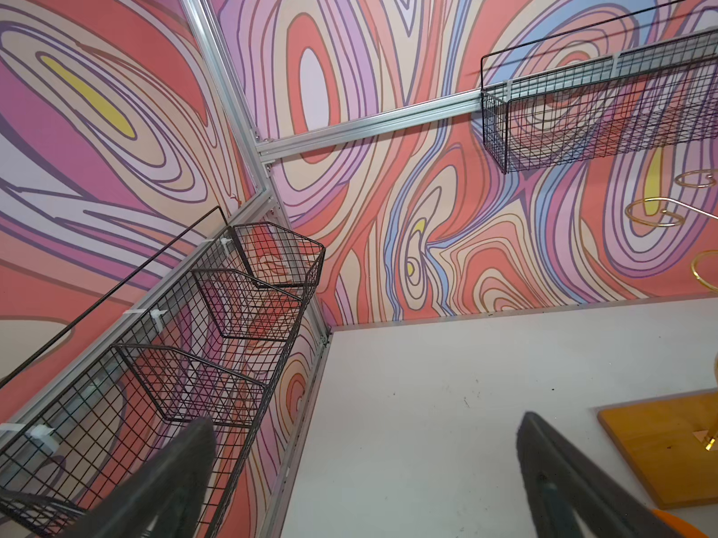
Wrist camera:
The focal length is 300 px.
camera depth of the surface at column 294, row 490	20.6 inches.
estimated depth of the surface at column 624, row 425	18.3 inches.
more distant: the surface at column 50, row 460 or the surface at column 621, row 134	The surface at column 621, row 134.
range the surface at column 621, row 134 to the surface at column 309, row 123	22.6 inches.
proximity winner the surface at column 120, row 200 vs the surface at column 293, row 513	The surface at column 120, row 200.
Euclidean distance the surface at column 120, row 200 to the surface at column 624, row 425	29.6 inches.
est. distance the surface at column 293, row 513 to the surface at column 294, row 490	1.2 inches.
